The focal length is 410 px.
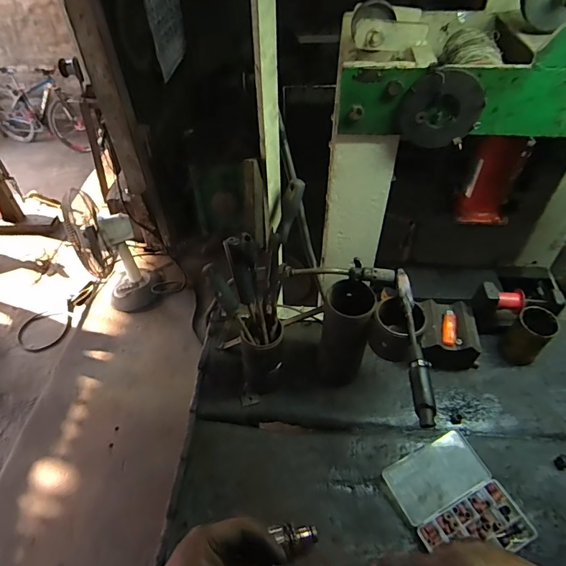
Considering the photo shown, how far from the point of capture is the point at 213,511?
71.3 centimetres

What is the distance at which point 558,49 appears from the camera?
66.6cm

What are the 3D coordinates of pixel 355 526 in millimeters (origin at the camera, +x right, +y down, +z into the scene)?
(124, 415, 703)

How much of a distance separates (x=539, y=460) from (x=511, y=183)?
715 millimetres

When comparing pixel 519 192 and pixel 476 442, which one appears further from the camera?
pixel 519 192

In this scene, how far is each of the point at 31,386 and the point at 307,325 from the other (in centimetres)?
178.6

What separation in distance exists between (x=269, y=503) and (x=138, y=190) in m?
1.954

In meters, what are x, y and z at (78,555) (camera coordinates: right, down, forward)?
(-0.696, 0.929, 1.405)

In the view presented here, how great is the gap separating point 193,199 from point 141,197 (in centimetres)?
28.3

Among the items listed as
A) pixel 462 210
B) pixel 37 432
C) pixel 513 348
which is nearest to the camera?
pixel 513 348

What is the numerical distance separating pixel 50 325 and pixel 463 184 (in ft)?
7.643

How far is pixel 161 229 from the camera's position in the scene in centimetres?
240.9

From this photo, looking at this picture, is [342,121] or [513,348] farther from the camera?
[513,348]

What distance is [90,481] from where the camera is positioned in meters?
1.580

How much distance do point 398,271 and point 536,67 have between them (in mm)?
407

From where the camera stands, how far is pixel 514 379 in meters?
0.872

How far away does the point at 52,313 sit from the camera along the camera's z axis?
2496mm

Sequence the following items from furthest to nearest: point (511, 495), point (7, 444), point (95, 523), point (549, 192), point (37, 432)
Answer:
point (7, 444), point (37, 432), point (95, 523), point (549, 192), point (511, 495)

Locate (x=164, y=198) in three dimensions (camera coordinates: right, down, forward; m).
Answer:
(-0.643, -0.460, 2.245)

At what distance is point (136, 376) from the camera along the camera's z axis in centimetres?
189.9

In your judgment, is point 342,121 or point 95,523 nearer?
point 342,121

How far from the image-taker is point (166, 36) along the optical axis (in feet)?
7.120

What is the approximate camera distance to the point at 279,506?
71.7 cm
